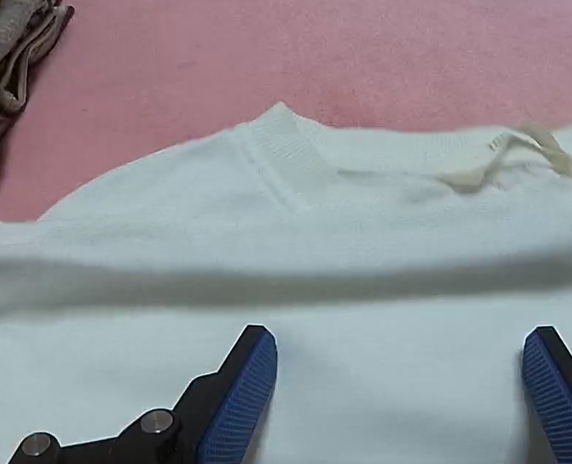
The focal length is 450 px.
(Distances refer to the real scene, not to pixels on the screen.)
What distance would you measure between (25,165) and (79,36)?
144mm

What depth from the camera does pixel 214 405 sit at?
0.309ft

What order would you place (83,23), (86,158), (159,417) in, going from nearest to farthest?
1. (159,417)
2. (86,158)
3. (83,23)

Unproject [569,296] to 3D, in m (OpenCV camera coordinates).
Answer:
(0.097, 0.024, 0.133)

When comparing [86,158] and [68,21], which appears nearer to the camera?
[86,158]

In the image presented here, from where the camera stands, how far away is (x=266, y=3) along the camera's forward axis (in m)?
0.311

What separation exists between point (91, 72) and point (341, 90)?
0.649 ft

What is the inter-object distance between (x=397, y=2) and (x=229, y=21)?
0.125 m

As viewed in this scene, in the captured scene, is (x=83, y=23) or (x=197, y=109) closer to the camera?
(x=197, y=109)

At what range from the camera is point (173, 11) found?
1.080ft

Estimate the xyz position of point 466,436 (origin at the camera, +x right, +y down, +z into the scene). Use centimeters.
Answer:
(5.3, 6.5, 12.1)

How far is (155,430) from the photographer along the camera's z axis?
0.276 feet

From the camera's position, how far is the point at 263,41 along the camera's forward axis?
28.5cm

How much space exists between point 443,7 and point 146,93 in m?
0.215

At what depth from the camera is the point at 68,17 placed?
36.0 centimetres

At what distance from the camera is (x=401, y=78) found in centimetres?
24.6

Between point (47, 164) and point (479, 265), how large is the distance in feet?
0.857

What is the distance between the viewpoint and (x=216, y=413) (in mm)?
92

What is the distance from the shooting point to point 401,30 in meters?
0.271

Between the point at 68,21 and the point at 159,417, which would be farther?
the point at 68,21

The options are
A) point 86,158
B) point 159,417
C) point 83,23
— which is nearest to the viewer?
point 159,417

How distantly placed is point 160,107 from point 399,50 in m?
0.155

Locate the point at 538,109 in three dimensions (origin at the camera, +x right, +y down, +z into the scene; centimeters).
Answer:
(14.1, -7.1, 21.9)
